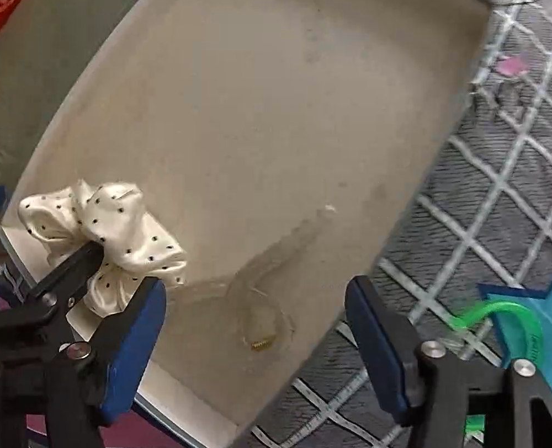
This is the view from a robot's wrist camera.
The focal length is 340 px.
dist the surface at (240, 113) to the surface at (495, 327) in cm? Return JSON.
=> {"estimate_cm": 18.2}
dist the surface at (418, 176) to the surface at (381, 267) in cm? Return JSON.
=> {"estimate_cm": 4.8}
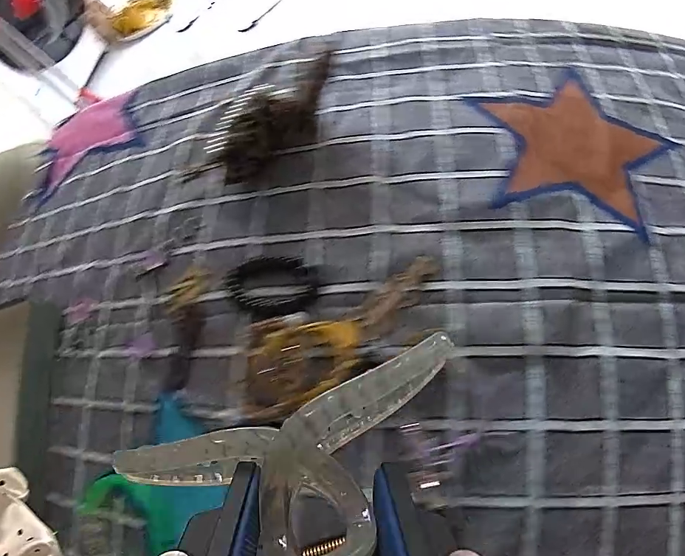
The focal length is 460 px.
dist the surface at (54, 38) to the surface at (207, 543) in cm? Return JSON.
=> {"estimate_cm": 222.2}
dist the surface at (399, 46) to the surface at (394, 102) in cm? Return JSON.
=> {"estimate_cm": 7.7}
